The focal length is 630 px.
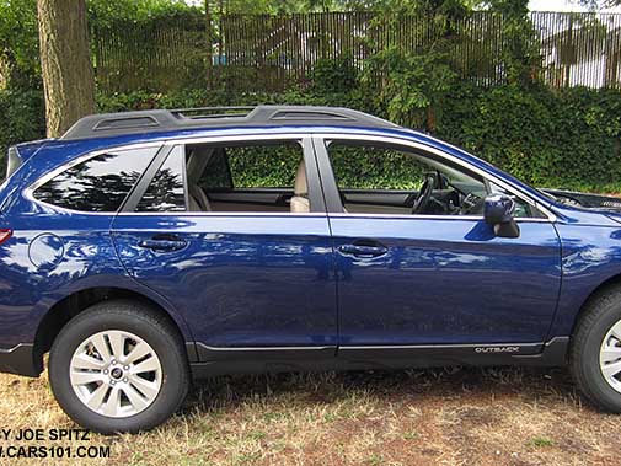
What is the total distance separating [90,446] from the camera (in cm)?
340

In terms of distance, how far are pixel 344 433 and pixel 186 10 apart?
12438 mm

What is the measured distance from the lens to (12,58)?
14285 mm

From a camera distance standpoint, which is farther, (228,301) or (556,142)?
(556,142)

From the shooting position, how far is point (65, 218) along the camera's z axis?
3441mm

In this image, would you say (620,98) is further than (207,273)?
Yes

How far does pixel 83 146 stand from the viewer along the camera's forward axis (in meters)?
3.65

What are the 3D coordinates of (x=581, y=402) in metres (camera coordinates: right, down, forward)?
(1.60, 1.00, 3.65)

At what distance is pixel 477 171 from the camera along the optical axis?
11.7 ft

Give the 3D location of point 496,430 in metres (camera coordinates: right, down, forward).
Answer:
(1.01, 1.08, 3.39)

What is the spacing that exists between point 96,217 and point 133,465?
1284 mm

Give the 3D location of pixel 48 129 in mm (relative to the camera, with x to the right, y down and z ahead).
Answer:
(-2996, -1186, 7514)

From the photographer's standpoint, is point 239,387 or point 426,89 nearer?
point 239,387

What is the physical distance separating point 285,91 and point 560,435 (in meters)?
11.3

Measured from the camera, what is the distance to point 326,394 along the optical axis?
12.9ft

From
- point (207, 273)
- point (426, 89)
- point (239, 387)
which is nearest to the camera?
point (207, 273)

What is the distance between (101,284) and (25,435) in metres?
0.96

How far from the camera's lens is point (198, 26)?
13.9 meters

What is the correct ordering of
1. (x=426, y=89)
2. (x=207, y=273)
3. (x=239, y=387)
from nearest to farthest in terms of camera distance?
(x=207, y=273) → (x=239, y=387) → (x=426, y=89)

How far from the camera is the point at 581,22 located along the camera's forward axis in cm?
1354

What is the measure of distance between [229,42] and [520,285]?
1170cm

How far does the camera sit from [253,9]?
48.0 feet

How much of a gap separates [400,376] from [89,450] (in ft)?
6.25
